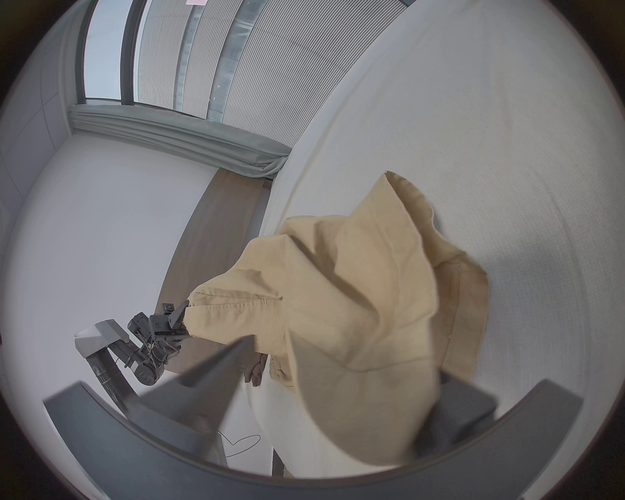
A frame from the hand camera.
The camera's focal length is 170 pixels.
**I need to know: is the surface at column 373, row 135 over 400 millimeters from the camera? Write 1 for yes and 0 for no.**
0

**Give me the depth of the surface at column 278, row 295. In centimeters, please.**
22.9 centimeters

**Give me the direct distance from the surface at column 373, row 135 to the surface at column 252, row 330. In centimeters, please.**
36.5 centimeters

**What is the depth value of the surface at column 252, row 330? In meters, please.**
0.221 meters

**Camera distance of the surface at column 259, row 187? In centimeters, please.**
126.5 centimeters

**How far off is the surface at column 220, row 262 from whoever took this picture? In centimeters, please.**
94.7 centimeters

